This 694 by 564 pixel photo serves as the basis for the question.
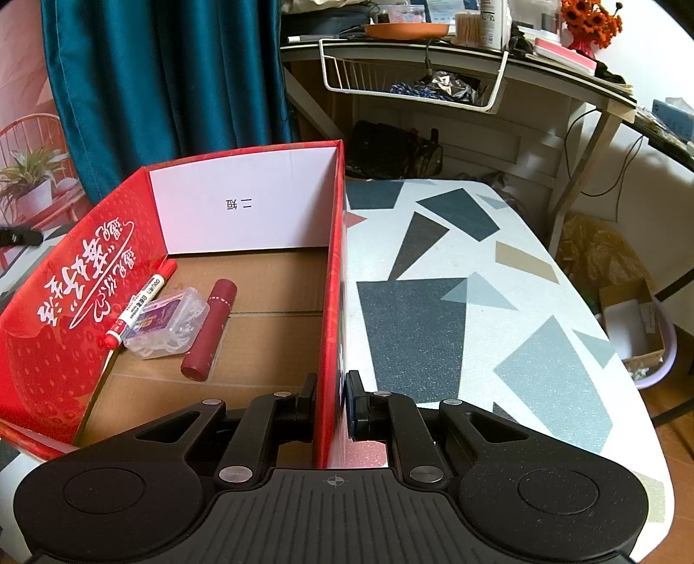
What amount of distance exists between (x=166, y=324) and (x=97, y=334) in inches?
2.99

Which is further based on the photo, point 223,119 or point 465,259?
point 223,119

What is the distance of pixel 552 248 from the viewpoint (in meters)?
0.757

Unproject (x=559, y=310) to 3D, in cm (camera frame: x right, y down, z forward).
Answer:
(24.7, 0.7, 29.6)

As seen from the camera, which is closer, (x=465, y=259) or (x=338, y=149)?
(x=338, y=149)

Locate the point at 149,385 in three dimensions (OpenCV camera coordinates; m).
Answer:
(-0.159, 0.070, 0.240)

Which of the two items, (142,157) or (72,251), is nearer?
(72,251)

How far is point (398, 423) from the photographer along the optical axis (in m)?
0.076

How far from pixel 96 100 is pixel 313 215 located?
482 mm

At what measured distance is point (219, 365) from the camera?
259mm

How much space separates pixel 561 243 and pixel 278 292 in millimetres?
869

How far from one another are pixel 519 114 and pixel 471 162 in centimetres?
25.9

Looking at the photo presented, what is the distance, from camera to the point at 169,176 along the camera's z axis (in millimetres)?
307

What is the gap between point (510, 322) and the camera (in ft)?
0.944

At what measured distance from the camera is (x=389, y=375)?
255 millimetres

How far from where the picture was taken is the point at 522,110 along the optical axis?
768 mm

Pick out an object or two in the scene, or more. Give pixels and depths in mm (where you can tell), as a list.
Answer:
- tall cardboard box (334,277)
- tabletop (477,277): 336 mm

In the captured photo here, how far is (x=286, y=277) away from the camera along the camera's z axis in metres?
0.334
